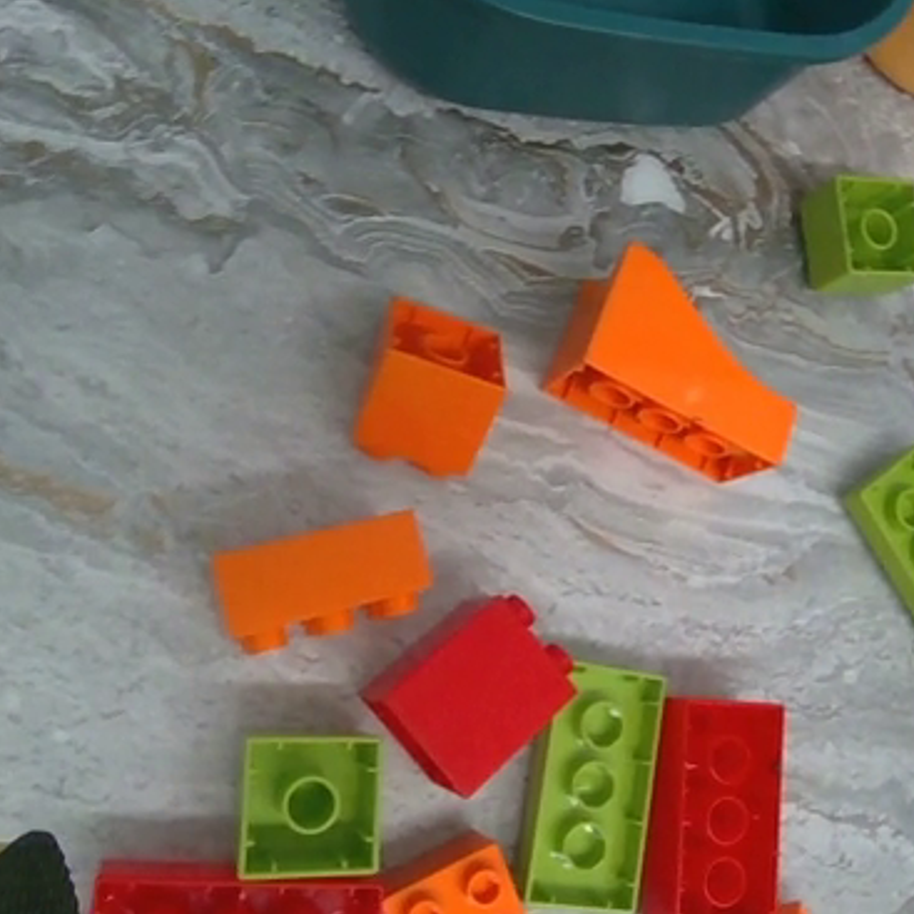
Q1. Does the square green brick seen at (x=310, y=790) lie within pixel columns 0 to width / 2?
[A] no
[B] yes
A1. [B]

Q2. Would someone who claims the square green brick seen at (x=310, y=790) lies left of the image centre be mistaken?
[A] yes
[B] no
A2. [B]

